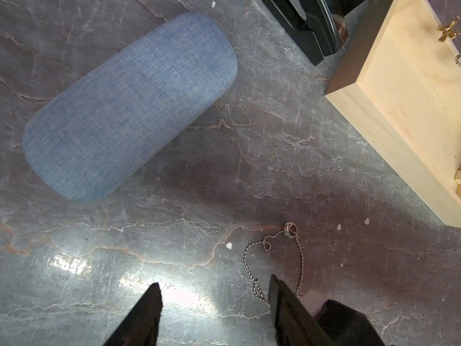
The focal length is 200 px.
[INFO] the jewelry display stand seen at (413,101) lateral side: Right
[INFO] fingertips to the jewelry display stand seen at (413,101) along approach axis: 23.5 centimetres
